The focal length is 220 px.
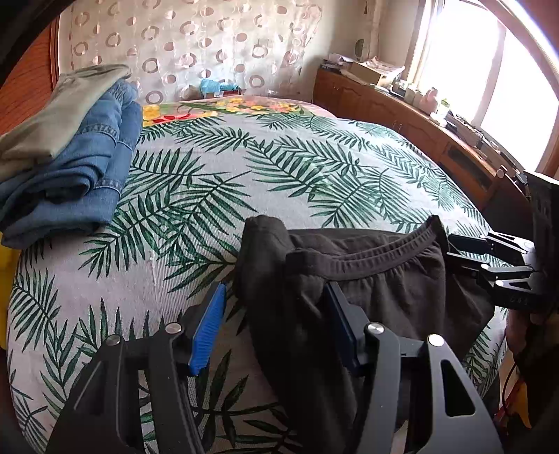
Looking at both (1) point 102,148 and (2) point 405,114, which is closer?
(1) point 102,148

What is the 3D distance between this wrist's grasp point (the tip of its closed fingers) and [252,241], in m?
0.034

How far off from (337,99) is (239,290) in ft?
6.570

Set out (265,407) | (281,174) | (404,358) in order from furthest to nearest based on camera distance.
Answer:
(281,174) > (265,407) > (404,358)

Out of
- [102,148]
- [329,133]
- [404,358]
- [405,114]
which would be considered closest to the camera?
[404,358]

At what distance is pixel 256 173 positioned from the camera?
21.2 centimetres

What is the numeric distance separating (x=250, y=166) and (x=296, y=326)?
0.168 meters

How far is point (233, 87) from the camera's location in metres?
1.493

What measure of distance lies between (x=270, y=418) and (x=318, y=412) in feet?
0.086

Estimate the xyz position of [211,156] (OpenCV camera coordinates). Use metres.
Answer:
(-0.069, -0.087, 0.222)

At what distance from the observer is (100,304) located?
0.105 meters

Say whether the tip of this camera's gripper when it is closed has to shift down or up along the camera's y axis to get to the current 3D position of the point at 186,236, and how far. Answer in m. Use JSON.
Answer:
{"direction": "up", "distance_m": 0.034}

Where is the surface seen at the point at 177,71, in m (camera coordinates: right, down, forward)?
(-0.788, -1.340, 1.251)

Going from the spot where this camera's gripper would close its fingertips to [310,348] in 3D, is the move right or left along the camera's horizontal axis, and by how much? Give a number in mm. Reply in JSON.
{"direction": "right", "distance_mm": 18}

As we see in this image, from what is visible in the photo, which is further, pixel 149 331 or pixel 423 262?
pixel 423 262

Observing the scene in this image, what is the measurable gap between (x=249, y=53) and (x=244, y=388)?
6.755 ft

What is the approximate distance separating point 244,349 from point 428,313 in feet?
0.426

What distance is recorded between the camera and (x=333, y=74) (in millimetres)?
1497

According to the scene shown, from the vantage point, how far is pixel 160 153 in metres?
0.219

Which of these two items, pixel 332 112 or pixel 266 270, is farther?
pixel 332 112

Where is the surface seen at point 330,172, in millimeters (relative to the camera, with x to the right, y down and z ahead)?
(64, -72, 233)

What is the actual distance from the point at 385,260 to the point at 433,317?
0.060 metres

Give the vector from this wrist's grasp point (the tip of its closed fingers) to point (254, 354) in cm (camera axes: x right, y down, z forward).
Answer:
(-1.1, 3.1, -2.3)

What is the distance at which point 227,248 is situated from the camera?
150 millimetres

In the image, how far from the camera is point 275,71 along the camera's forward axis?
1531 mm

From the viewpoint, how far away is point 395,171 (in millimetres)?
270

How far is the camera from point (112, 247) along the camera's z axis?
0.133 metres
